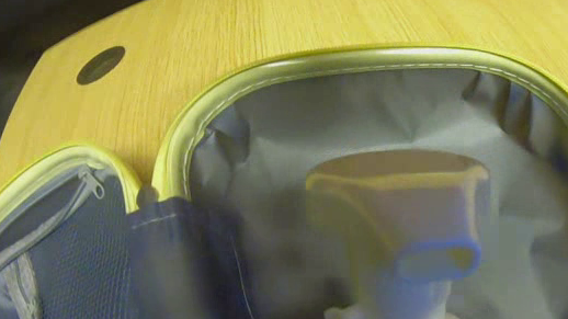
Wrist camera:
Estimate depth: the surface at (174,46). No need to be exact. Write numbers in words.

three hundred millimetres

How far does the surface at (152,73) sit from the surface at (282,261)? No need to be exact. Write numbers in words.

two hundred seventeen millimetres

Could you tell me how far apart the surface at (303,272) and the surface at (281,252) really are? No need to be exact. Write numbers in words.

sixteen millimetres

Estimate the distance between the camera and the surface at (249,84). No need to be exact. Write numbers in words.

one hundred seventy-five millimetres

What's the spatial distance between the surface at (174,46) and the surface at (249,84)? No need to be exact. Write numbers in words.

one hundred seventy-two millimetres

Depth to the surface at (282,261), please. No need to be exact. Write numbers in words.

one hundred seventy-three millimetres

